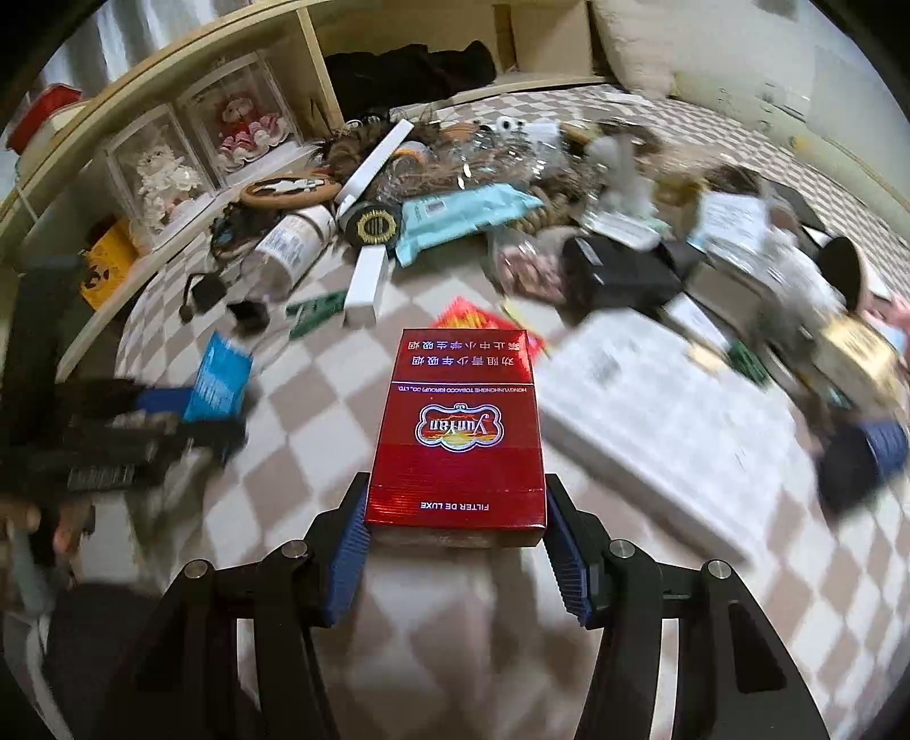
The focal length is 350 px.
Measuring each object's horizontal distance from the right edge of the image, which is farther, the teal packet at 222,376 or the red packet at 462,314?
Options: the red packet | the teal packet
-> the teal packet
Sweeping the red packet at 462,314 farther from the teal packet at 222,376: fingers go on which side of the red packet at 462,314, right or left, in the camera view?
Options: right | left
-> left
